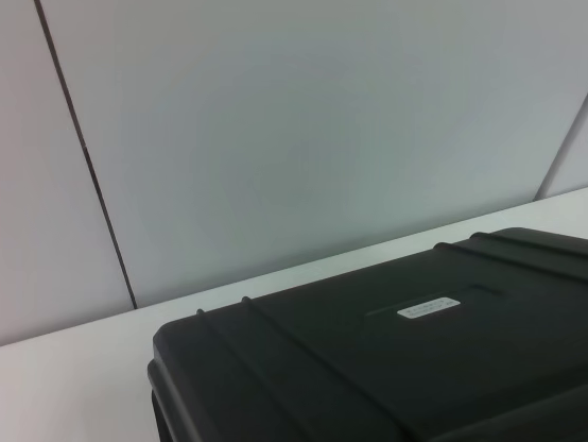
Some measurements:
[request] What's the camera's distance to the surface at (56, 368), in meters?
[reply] The camera is 0.600 m from the surface at (56, 368).
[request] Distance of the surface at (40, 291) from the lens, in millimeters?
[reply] 608 mm, roughly.
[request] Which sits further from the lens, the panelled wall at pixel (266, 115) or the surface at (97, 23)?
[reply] I think the panelled wall at pixel (266, 115).
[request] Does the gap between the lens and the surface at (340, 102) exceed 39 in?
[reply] No.
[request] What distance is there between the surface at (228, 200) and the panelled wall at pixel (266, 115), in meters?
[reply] Somewhere around 0.099 m.
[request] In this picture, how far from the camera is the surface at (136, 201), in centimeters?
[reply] Approximately 57.1 cm.
